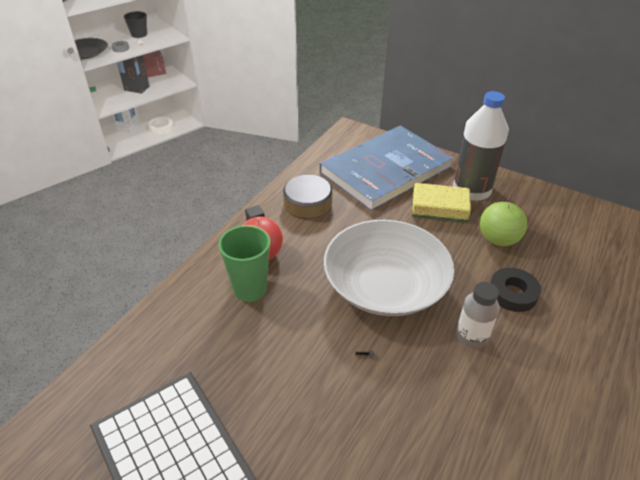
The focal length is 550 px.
Query: am i right that the point at (341, 188) is further from camera than the bowl at (388, 267)
A. Yes B. No
Result: A. Yes
Query: Calculate the distance from the bowl at (388, 267) to the can at (307, 196).
A. 7.4 in B. 12.2 in
Result: A. 7.4 in
Query: I need to know: is the sponge at (441, 203) over 20 in from the camera?
A. No B. Yes
Result: B. Yes
Query: I'd like the distance from the camera to the cup at (250, 269).
A. 57.2 in B. 110.4 in C. 29.6 in
Result: C. 29.6 in
